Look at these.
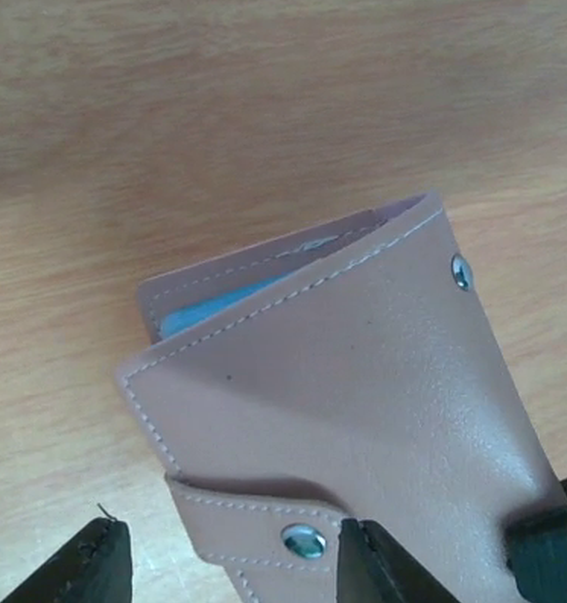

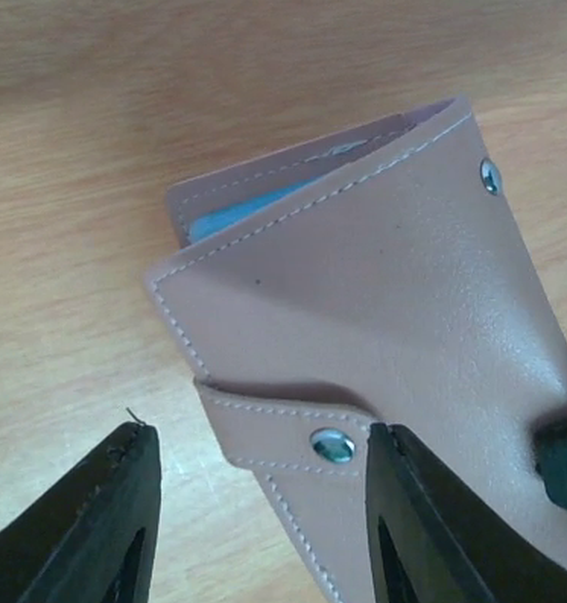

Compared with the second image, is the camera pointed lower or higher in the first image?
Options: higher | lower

higher

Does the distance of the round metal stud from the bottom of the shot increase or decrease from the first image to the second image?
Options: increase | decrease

increase

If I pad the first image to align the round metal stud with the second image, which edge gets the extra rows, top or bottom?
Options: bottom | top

bottom

